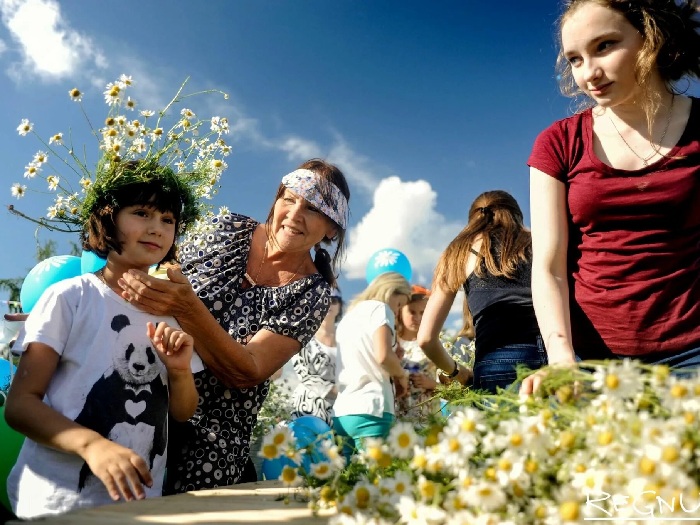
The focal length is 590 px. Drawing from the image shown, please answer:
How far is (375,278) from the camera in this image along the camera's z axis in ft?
18.5

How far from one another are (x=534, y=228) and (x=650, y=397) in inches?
39.7

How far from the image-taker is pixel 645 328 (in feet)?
5.46

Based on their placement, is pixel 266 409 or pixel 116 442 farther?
pixel 266 409

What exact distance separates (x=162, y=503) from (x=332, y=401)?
202 inches

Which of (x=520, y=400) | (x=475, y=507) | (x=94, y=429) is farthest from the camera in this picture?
(x=94, y=429)

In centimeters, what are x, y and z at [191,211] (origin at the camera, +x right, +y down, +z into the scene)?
(-64, -20, 236)

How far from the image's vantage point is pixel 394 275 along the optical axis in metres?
5.62

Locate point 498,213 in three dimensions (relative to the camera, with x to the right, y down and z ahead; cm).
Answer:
(77, -25, 308)

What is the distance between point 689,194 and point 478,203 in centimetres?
159

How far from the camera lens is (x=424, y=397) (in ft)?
17.9

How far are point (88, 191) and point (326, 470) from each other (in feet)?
5.26

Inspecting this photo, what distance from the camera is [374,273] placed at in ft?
25.9

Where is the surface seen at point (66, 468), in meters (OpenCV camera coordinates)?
(-0.80, 0.58, 1.64)

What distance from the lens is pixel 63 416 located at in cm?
155

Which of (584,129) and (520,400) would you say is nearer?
(520,400)

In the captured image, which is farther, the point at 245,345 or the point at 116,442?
the point at 245,345

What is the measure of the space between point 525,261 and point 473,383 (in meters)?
0.63

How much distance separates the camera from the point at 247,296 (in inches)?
95.5

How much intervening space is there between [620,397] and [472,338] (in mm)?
4230

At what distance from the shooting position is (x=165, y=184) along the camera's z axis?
2.19 metres

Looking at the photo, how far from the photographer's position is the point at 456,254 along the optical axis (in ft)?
9.84

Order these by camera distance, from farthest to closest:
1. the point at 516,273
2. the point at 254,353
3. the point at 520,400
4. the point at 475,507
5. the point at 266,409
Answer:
1. the point at 266,409
2. the point at 516,273
3. the point at 254,353
4. the point at 520,400
5. the point at 475,507
